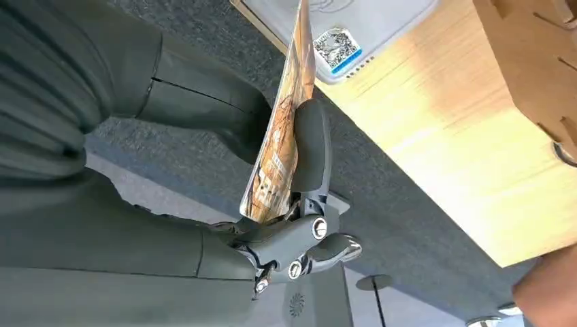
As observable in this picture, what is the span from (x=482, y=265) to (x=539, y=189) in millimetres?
2244

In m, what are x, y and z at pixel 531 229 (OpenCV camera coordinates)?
(0.324, 0.085, 0.389)

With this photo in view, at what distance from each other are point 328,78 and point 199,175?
4.469 ft

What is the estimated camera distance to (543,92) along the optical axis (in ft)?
0.593

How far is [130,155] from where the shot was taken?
1343 millimetres

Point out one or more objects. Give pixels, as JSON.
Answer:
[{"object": "card", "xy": [280, 139]}]

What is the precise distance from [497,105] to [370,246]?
1791mm

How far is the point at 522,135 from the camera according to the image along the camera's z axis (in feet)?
0.890

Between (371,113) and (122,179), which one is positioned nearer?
(371,113)

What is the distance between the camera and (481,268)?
218.6 cm

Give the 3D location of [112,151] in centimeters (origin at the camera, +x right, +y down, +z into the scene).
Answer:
(-79.5, -6.3, 131.7)

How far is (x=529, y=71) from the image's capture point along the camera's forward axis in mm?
180

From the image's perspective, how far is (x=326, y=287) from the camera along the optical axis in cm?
123.1

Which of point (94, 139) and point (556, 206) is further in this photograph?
point (94, 139)

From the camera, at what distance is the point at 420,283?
2.382 meters

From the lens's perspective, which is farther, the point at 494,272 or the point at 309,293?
the point at 494,272

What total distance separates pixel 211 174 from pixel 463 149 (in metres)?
1.298

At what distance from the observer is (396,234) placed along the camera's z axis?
5.905ft
